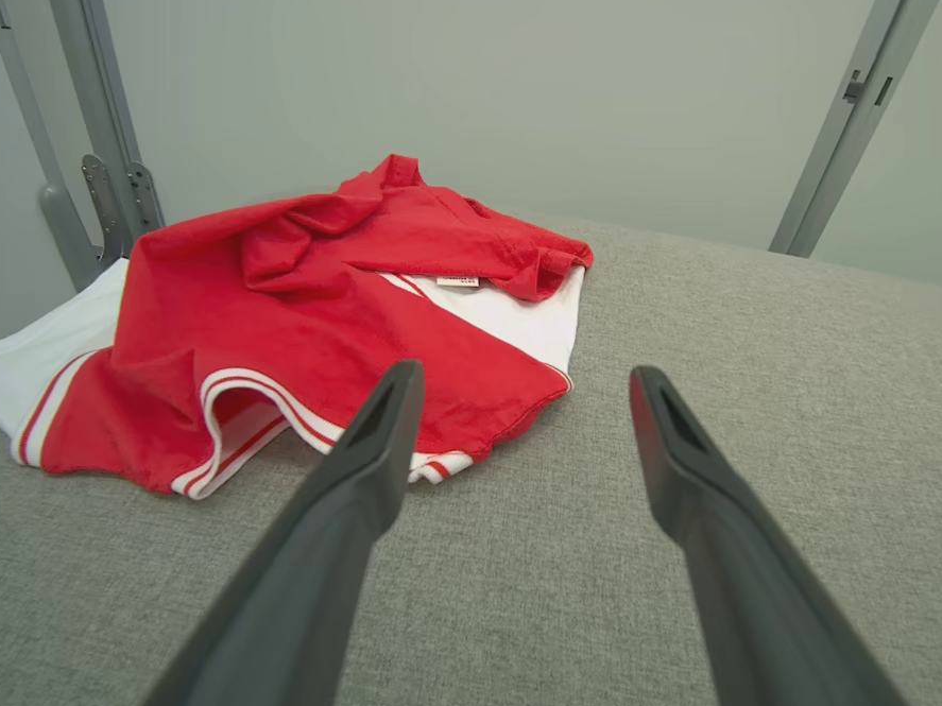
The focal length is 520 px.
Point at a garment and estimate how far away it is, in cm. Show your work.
Pixel: (288, 317)
Endpoints: (10, 448), (593, 262)
Size in the image = sqrt((593 - 10)**2 + (448 - 262)**2) = 612 px
Real size ~ 28.9 cm
Distance from the camera = focal length * real size / size in the image = 520 * 28.9 / 612 = 24.6 cm
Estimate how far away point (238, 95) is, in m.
0.573
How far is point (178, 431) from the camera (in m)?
0.190
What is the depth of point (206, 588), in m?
0.160
